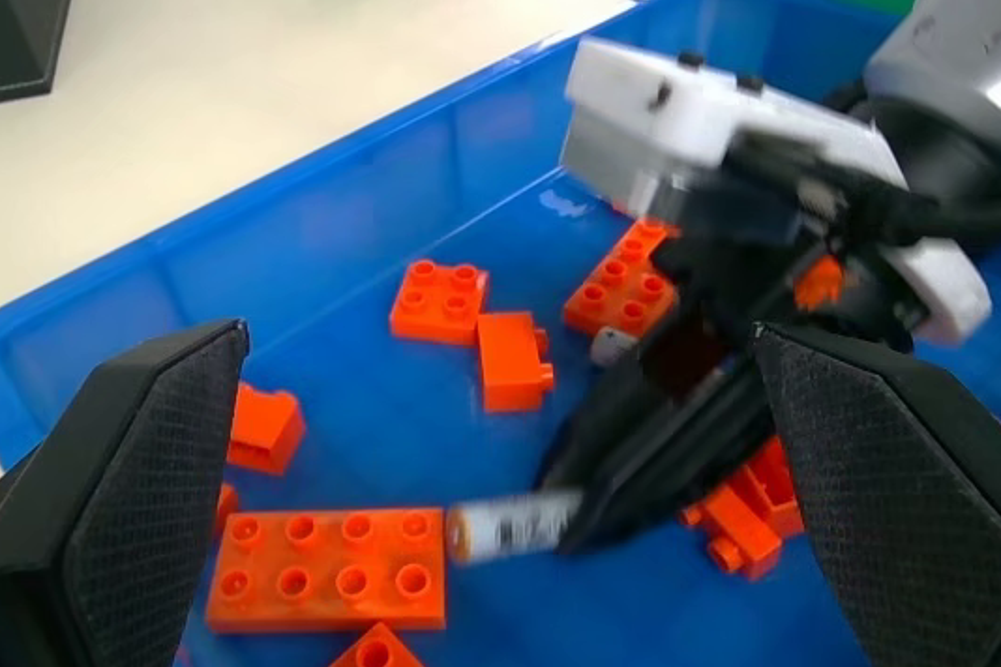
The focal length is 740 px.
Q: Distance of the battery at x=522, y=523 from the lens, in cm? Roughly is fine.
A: 19 cm.
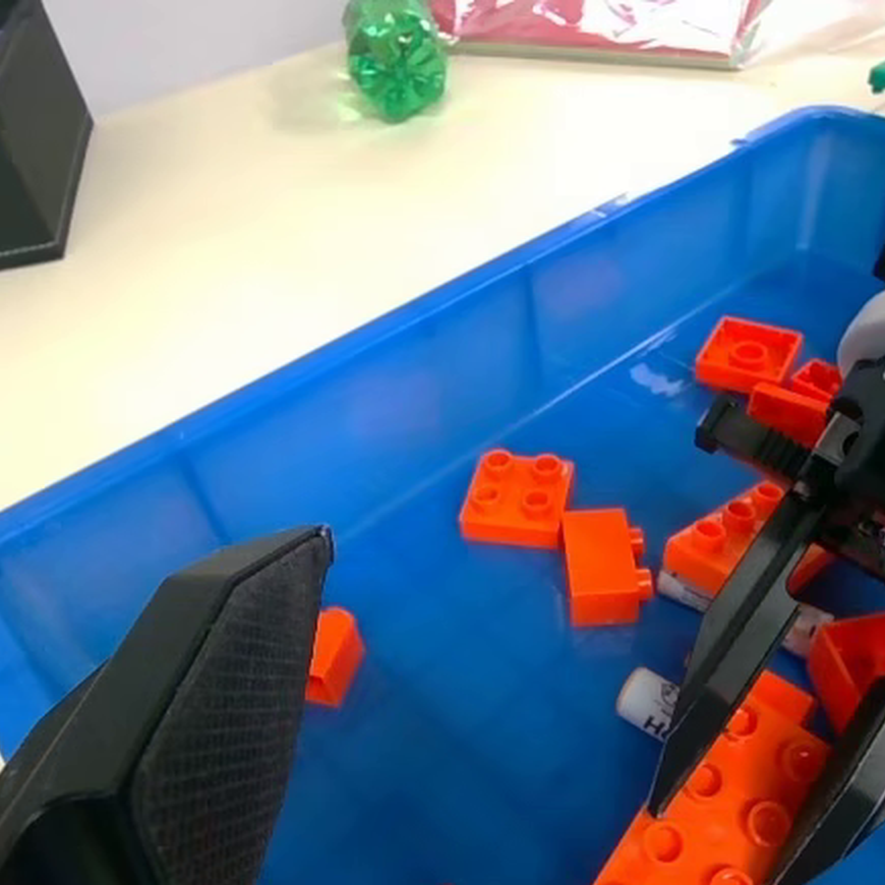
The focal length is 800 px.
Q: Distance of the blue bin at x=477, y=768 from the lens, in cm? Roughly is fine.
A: 19 cm.
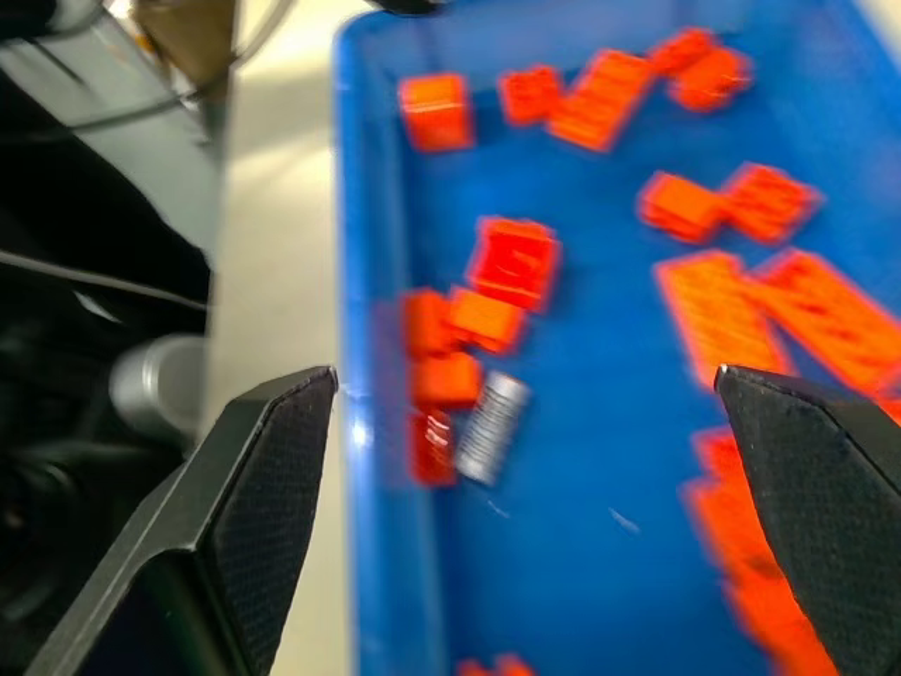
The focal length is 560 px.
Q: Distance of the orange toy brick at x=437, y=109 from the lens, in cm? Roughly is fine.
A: 29 cm.
